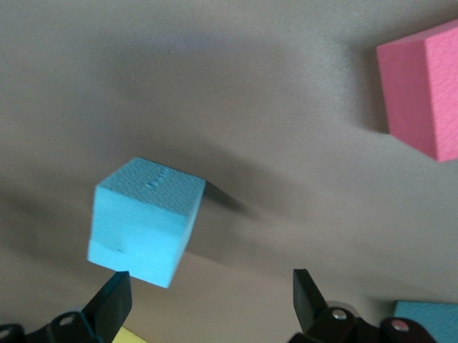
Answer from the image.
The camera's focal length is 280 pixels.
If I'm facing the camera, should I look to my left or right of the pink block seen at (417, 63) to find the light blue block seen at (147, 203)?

right

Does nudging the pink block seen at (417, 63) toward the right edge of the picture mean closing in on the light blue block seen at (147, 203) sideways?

no

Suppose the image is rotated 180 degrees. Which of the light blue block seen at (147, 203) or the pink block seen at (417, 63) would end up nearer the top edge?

the light blue block

